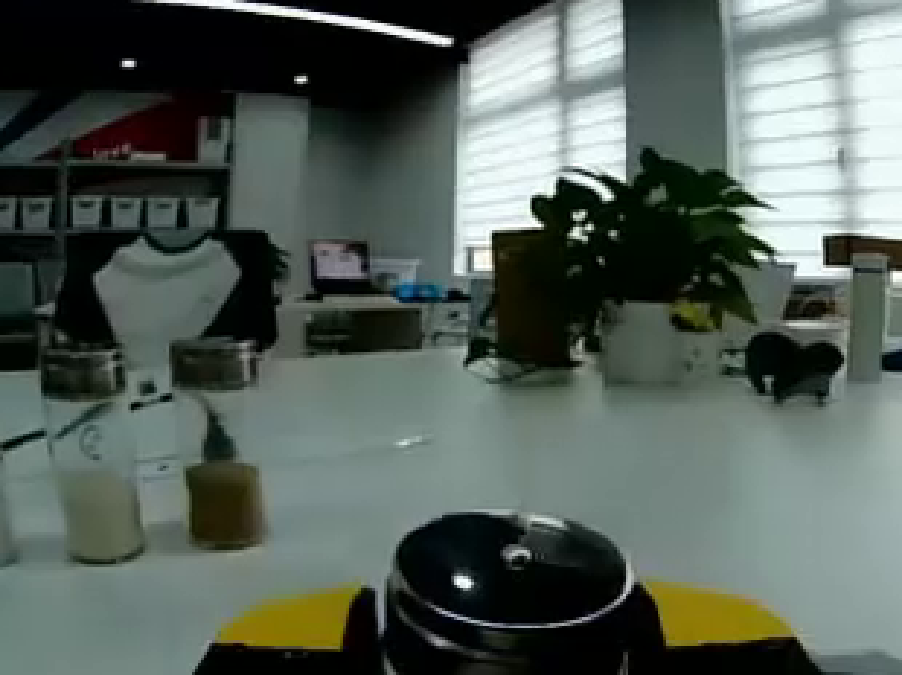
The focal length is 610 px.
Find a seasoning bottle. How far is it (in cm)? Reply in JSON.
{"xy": [85, 382], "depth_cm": 26.7}
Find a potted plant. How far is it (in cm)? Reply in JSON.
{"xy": [659, 240], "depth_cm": 89.2}
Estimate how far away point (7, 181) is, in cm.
364.2
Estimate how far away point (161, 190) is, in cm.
438.4
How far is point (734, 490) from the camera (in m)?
0.451
